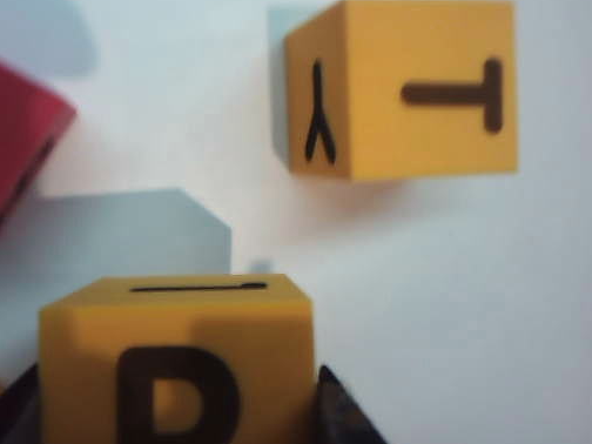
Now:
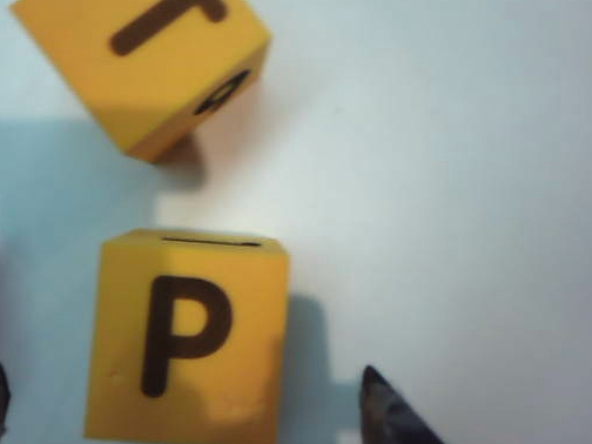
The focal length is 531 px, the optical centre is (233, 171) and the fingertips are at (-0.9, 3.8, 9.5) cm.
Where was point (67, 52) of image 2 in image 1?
[366, 70]
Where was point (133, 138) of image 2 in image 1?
[368, 178]
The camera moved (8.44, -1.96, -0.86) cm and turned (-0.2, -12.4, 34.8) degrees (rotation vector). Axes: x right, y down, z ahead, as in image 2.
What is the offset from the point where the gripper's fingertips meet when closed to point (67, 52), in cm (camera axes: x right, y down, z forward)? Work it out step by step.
Match in image 1: (366, 70)
Lens distortion: small
Corrected for the turn = (366, 70) rotated by (0.2, 12.4, -34.8) degrees = (399, -35)
Shift in x = 399 - 67 = 332 px
Pixels from centre = 399 - 233 = 166 px
Depth = (focal length · move right - pixels from centre · move ahead) / shift = (531 · 8.44 - 166 · (-0.86)) / 332 = (4481.64 - (-142.76)) / 332 = 4624.4 / 332 = 13.9 cm
Right of the camera = (x - centre x) · depth / focal length = (67 - 233) · 13.9 / 531 = -4.3 cm
Down from the camera = (y - centre y) · depth / focal length = (52 - 171) · 13.9 / 531 = -3.1 cm
From the fingertips = (right, down, depth) - fingertips = (-4.3, -3.1, 13.9) - (-0.9, 3.8, 9.5) = (-3.4, -6.9, 4.4) cm
Is that point where the fingertips would close? no
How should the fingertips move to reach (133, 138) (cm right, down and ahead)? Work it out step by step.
Match in image 1: (368, 178)
Lens distortion: small
Corrected for the turn = (368, 178) rotated by (0.2, 12.4, -34.8) degrees = (469, 56)
Shift in x = 469 - 133 = 336 px
Pixels from centre = 469 - 233 = 236 px
Depth = (focal length · move right - pixels from centre · move ahead) / shift = (531 · 8.44 - 236 · (-0.86)) / 336 = (4481.64 - (-202.96)) / 336 = 4684.6 / 336 = 13.9 cm
Right of the camera = (x - centre x) · depth / focal length = (133 - 233) · 13.9 / 531 = -2.6 cm
Down from the camera = (y - centre y) · depth / focal length = (138 - 171) · 13.9 / 531 = -0.9 cm
From the fingertips = (right, down, depth) - fingertips = (-2.6, -0.9, 13.9) - (-0.9, 3.8, 9.5) = (-1.7, -4.7, 4.4) cm
Is that point where the fingertips would close? no
